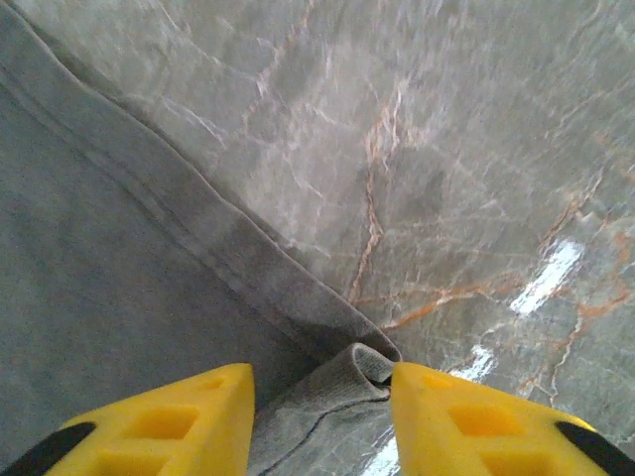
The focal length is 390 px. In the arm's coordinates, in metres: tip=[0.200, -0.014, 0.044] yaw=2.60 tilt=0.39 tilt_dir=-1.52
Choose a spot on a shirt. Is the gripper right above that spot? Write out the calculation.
Shirt: at (228, 263)
Spot straight below the gripper: (344, 333)
Offset right in the picture ~ -0.039 m
Offset up in the picture ~ 0.021 m
Picture right, in the arm's axes = (cos(yaw), sin(yaw)) = (cos(2.60), sin(2.60)) = (-0.857, 0.516)
Picture up, in the arm's axes = (-sin(yaw), cos(yaw)) = (-0.516, -0.857)
Move = offset right * picture right + offset up * picture up = -0.039 * (-0.857, 0.516) + 0.021 * (-0.516, -0.857) = (0.023, -0.038) m
Goal = tip + move = (0.200, -0.014) + (0.023, -0.038) = (0.223, -0.052) m
Length of the move = sqrt(0.023**2 + (-0.038)**2) = 0.044 m
Lined up (within 0.02 m)? 0.044 >= 0.02, so no
